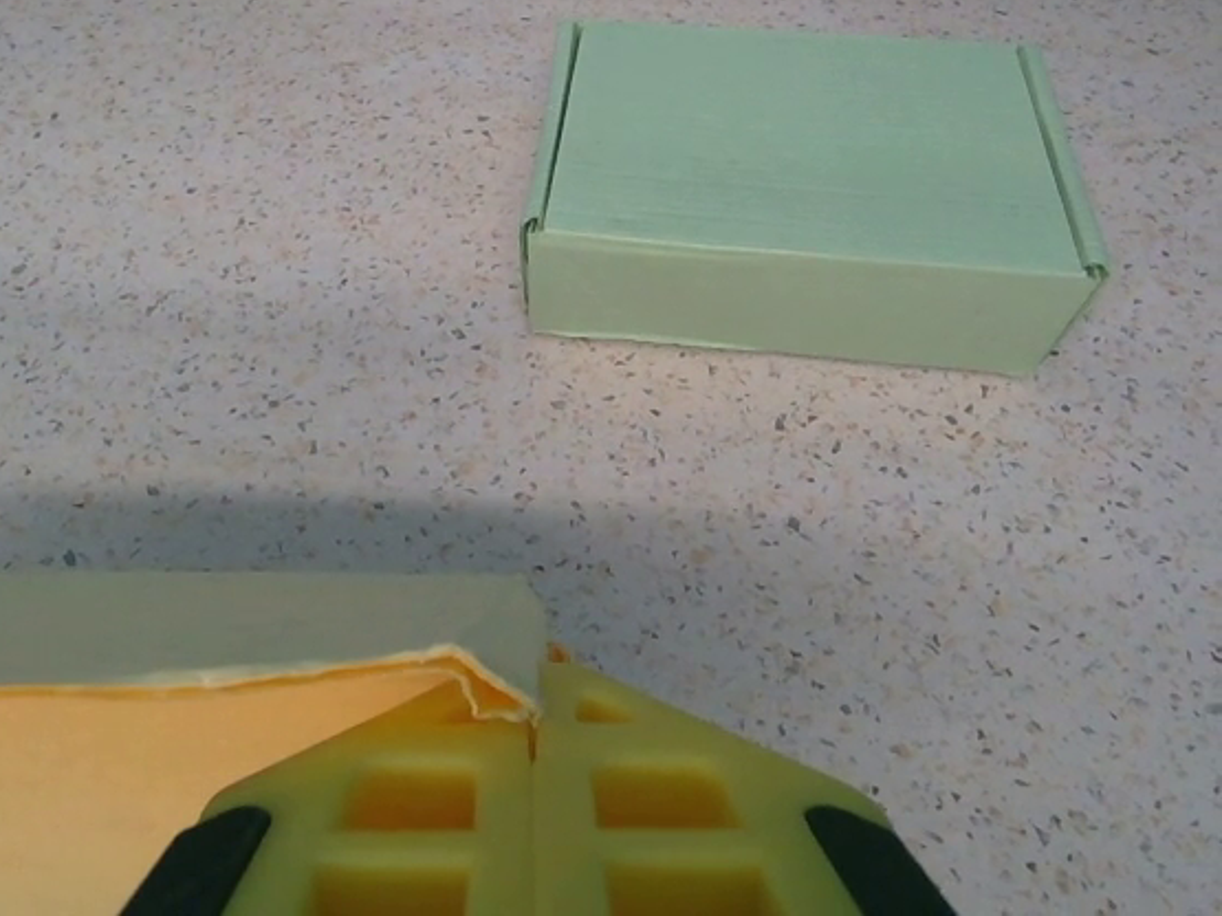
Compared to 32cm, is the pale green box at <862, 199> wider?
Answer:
nope
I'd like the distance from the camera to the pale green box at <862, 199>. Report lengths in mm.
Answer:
234
